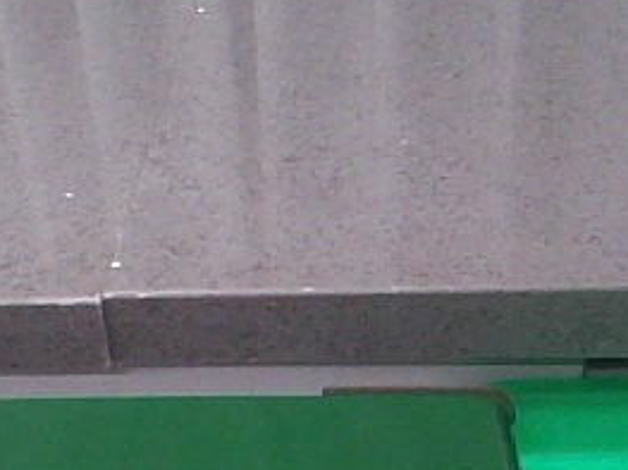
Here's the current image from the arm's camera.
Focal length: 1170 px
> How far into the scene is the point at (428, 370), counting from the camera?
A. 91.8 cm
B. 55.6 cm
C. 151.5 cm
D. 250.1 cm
B. 55.6 cm
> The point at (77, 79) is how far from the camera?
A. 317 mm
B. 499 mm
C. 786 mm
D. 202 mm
C. 786 mm
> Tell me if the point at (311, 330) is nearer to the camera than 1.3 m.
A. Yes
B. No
A. Yes
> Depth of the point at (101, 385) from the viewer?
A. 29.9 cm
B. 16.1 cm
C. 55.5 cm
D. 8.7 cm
C. 55.5 cm
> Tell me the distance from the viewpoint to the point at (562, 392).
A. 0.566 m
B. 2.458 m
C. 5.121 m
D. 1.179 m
A. 0.566 m
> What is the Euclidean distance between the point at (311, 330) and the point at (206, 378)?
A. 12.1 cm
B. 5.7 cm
B. 5.7 cm
